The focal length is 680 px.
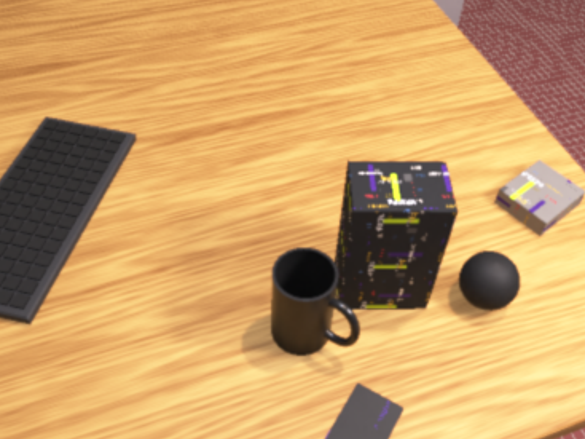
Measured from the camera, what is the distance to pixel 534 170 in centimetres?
88.4

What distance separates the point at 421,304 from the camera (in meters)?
0.763

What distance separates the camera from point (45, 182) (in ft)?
2.804

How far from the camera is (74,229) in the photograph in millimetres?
813

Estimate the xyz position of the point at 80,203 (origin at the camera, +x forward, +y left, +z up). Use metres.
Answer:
(0.835, 0.257, 0.019)

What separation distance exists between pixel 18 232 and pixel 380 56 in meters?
0.597

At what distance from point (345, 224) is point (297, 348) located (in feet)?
0.459

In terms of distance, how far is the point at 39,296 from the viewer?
0.751 meters

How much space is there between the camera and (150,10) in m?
1.136

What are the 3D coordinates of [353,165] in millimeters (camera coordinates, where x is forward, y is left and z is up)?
(678, -60, 54)

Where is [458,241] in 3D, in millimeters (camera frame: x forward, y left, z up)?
(837, -204, -27)

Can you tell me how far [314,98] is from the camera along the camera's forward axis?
3.295 ft

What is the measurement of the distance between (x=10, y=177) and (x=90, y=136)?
0.374 feet

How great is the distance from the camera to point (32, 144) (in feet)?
2.945

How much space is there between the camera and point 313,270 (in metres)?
0.715
